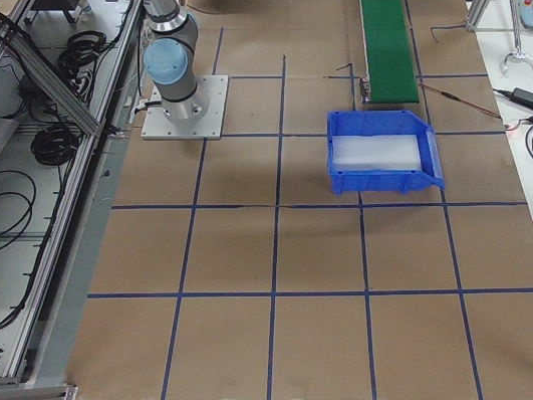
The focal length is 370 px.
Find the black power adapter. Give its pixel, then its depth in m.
(519, 96), 1.324 m
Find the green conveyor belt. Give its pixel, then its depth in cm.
(386, 42), 128.8 cm
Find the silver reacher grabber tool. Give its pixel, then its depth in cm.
(519, 54), 143.3 cm
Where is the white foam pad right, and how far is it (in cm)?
(381, 151), 111.3 cm
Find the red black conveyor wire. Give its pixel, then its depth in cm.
(450, 95), 125.2 cm
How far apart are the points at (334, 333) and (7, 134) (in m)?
2.04
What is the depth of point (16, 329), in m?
1.50
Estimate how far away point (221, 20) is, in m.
1.45
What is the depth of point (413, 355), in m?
0.87
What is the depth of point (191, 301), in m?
0.94
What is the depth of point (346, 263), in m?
0.98
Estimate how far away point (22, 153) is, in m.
1.89
